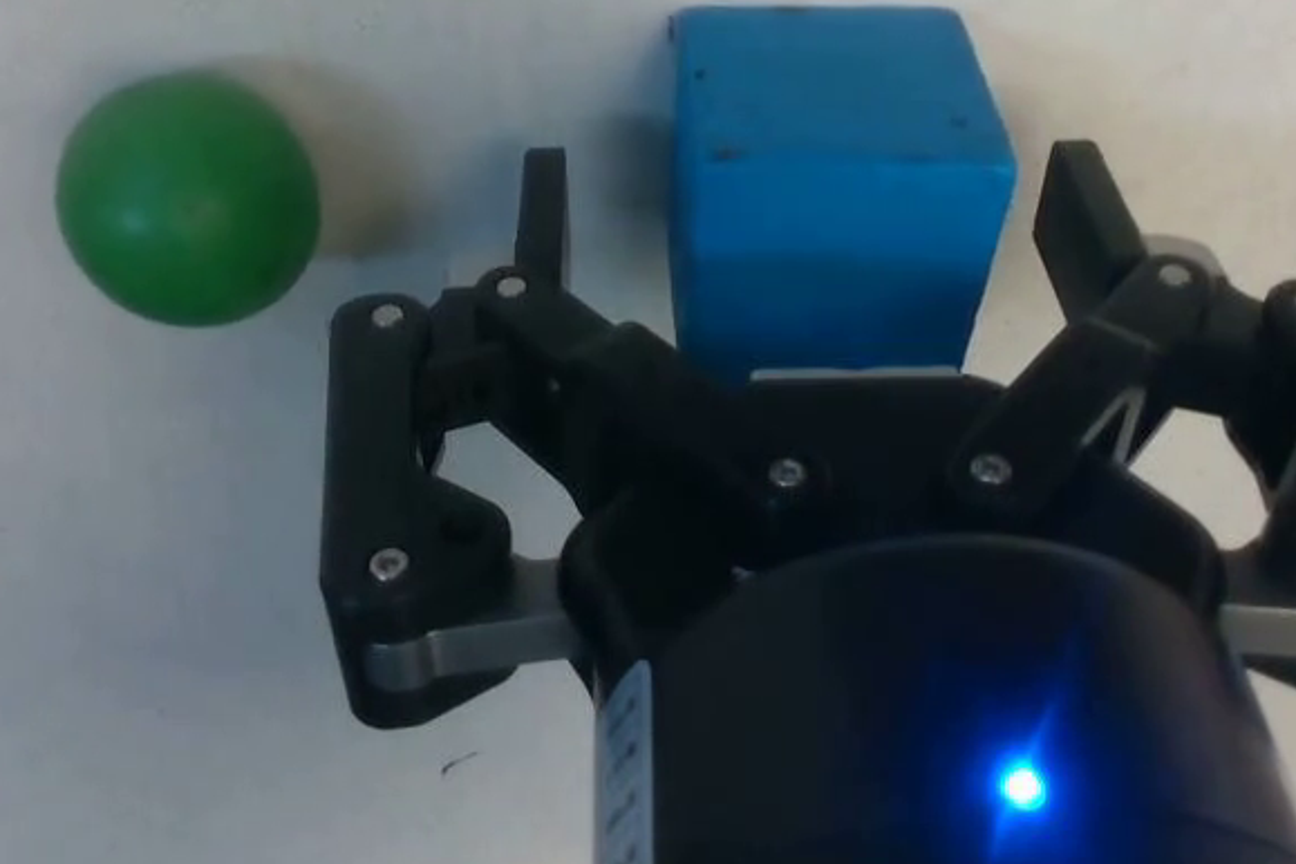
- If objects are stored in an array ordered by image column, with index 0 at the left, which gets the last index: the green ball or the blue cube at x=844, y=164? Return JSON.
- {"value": "the blue cube"}
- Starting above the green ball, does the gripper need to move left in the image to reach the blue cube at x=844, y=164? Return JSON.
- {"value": "no"}
